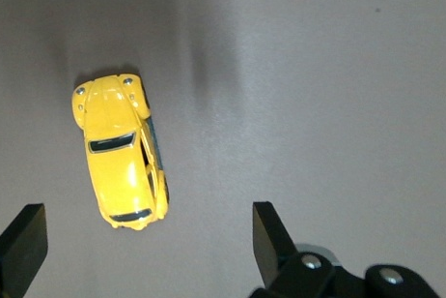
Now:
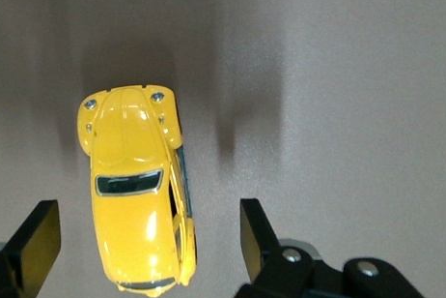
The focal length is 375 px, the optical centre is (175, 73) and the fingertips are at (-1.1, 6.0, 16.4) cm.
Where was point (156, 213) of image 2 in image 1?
[133, 162]
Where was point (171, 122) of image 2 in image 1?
[139, 99]
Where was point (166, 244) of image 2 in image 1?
[142, 183]
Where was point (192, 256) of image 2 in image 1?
[164, 196]
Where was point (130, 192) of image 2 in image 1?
[113, 148]
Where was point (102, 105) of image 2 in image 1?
[89, 91]
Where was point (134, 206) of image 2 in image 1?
[117, 158]
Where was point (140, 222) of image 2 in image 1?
[122, 169]
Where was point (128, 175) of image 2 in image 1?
[111, 138]
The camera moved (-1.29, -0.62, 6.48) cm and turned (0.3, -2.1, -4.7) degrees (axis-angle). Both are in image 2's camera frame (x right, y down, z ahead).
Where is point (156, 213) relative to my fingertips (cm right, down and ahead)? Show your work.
Same point in image 1: (133, 162)
Lens distortion: small
Corrected for the turn = (133, 162) rotated by (-0.3, 2.1, 4.7) degrees = (140, 161)
Parallax in y = 161 - 213 = -52 px
Pixels from centre = 161 - 73 = 88 px
Depth = (focal length * move down - pixels from centre * move ahead) / parallax = (375 * (-0.62) - 88 * 6.48) / (-52) = (-232.5 - 570.24) / (-52) = -802.74 / (-52) = 15.4 cm
Right of the camera = (x - centre x) * depth / focal length = (156 - 175) * 15.4 / 375 = -0.8 cm
Down from the camera = (y - centre y) * depth / focal length = (213 - 73) * 15.4 / 375 = 5.7 cm
From the fingertips = (right, down, depth) - fingertips = (-0.8, 5.7, 15.4) - (-1.1, 6.0, 16.4) = (0.3, -0.3, -1.0) cm
Is that point where the fingertips would close? yes
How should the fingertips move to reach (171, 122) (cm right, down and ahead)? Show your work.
Same point in image 1: (139, 99)
Lens distortion: small
Corrected for the turn = (139, 99) rotated by (-0.3, 2.1, 4.7) degrees = (151, 98)
Parallax in y = 98 - 122 = -24 px
Pixels from centre = 98 - 73 = 25 px
Depth = (focal length * move down - pixels from centre * move ahead) / parallax = (375 * (-0.62) - 25 * 6.48) / (-24) = (-232.5 - 162) / (-24) = -394.5 / (-24) = 16.4 cm
Right of the camera = (x - centre x) * depth / focal length = (171 - 175) * 16.4 / 375 = -0.2 cm
Down from the camera = (y - centre y) * depth / focal length = (122 - 73) * 16.4 / 375 = 2.1 cm
From the fingertips = (right, down, depth) - fingertips = (-0.2, 2.1, 16.4) - (-1.1, 6.0, 16.4) = (0.9, -3.9, 0.0) cm
Is that point where the fingertips would close? no
